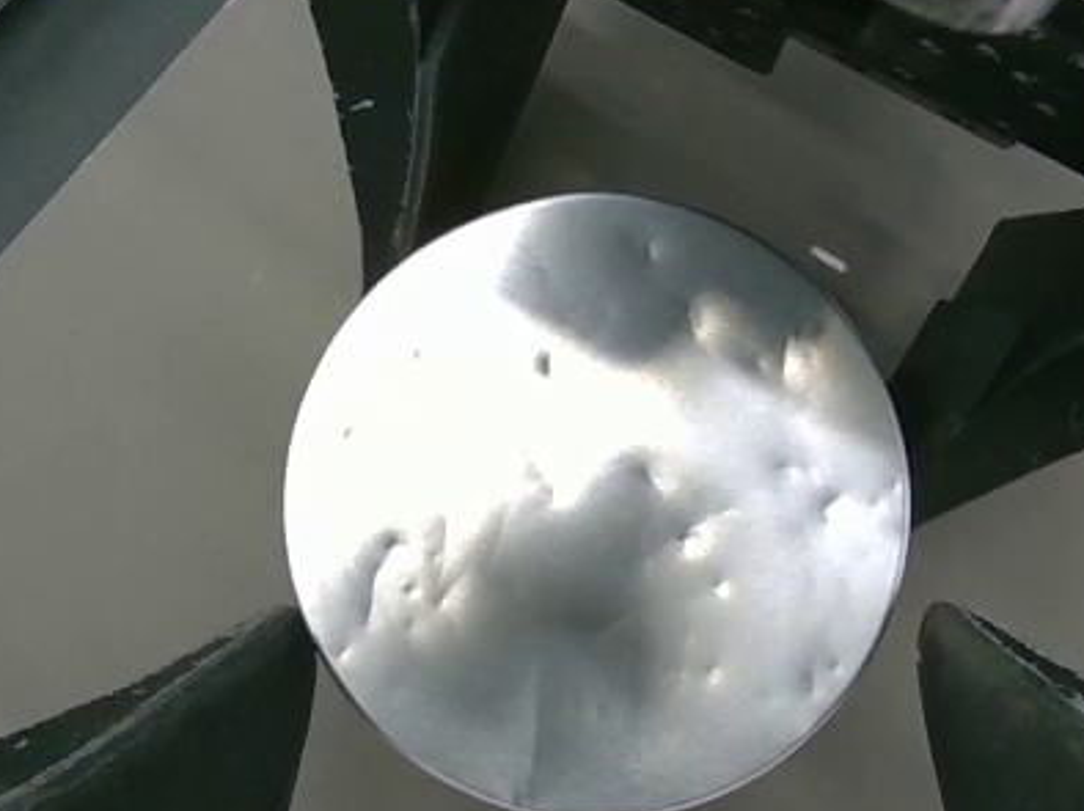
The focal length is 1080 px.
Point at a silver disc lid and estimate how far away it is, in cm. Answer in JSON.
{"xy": [601, 476], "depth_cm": 13.9}
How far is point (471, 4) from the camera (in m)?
0.134
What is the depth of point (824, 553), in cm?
14.2
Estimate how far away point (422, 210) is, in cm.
15.7
